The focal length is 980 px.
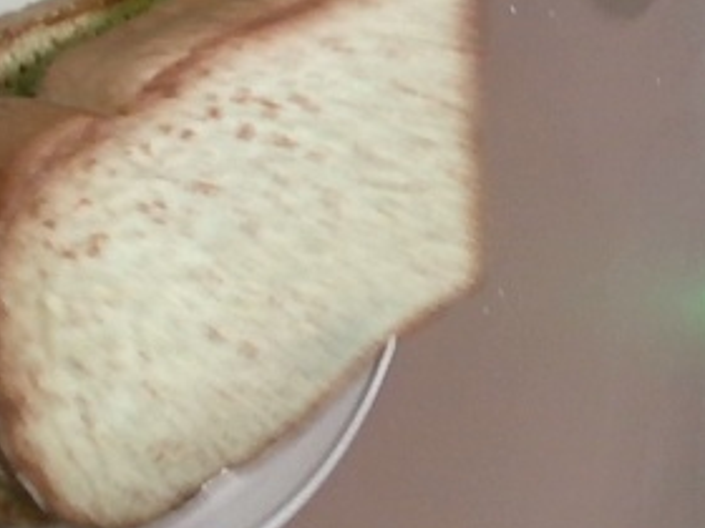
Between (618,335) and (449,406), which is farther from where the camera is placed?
(618,335)

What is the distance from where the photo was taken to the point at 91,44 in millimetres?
200

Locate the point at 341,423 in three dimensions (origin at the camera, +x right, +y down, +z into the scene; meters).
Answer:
(-0.003, 0.049, 0.307)

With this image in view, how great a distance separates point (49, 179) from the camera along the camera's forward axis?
172mm

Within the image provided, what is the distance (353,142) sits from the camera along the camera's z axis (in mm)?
226

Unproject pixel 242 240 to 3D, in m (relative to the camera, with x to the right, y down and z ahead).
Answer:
(-0.023, -0.005, 0.210)

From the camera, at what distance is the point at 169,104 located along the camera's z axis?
0.18 meters

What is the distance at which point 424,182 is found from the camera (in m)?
0.25

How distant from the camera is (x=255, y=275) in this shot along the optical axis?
0.22 m

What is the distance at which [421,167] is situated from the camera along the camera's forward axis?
0.25m

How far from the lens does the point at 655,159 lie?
566mm

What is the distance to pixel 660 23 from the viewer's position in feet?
1.85

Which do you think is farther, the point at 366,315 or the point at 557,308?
the point at 557,308

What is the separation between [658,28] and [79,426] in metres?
0.47

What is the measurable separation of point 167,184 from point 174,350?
0.04 meters

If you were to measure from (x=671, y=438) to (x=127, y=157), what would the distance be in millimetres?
505

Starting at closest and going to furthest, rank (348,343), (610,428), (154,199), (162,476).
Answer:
(154,199) → (162,476) → (348,343) → (610,428)

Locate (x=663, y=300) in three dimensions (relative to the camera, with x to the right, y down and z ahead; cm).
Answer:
(18.8, 2.2, 58.3)

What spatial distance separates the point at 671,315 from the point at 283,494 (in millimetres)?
378

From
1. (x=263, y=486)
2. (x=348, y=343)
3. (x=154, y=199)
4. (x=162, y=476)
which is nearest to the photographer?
(x=154, y=199)

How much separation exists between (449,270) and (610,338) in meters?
0.27

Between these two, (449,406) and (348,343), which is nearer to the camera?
(348,343)

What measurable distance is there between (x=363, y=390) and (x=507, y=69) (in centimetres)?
17.6
